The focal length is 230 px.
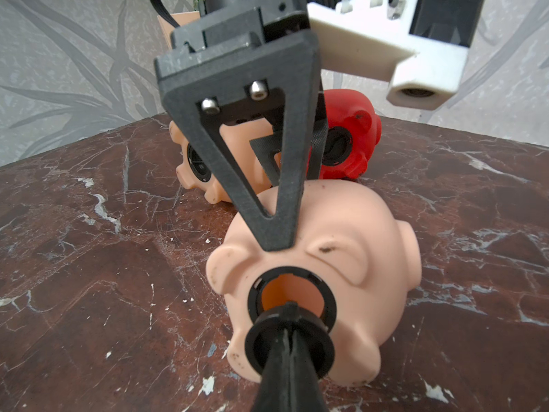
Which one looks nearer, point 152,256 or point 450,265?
point 450,265

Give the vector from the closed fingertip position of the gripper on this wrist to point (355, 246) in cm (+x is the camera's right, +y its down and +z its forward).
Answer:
(3.0, -3.5, 0.5)

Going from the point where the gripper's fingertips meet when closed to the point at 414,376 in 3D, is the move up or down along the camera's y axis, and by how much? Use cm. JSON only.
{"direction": "down", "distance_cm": 5.0}

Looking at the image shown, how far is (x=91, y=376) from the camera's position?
0.167 meters

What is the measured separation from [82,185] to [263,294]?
1.312 ft

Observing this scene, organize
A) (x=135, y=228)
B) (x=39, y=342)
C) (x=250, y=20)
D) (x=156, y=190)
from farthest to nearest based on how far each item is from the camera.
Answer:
(x=156, y=190), (x=135, y=228), (x=39, y=342), (x=250, y=20)

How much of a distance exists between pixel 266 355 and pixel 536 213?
31.3 cm

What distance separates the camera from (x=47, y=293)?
0.227m

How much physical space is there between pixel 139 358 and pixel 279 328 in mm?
142

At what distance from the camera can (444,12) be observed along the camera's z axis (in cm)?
10.6

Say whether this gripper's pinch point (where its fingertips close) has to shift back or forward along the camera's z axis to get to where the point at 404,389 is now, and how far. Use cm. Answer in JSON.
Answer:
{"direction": "forward", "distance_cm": 4.4}

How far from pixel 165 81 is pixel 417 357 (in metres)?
0.206

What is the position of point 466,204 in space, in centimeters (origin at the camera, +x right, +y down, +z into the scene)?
(21.7, -0.2, 25.0)

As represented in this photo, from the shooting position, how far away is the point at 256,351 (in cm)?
9.3

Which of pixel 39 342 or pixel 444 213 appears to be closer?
pixel 39 342

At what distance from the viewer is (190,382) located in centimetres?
15.7

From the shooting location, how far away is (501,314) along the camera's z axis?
6.36 inches

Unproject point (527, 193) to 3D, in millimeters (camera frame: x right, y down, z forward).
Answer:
(292, -13, 251)

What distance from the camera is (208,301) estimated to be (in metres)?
0.200

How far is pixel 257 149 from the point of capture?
200 mm

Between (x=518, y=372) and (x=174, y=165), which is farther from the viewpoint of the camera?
(x=174, y=165)

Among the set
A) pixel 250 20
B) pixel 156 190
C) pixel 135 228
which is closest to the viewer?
pixel 250 20

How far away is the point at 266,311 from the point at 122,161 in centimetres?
44.1

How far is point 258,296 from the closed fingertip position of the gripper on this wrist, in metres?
0.023

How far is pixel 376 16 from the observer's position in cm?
11.4

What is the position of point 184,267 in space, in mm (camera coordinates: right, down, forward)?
(-87, 56, 231)

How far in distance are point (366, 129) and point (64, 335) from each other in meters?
0.325
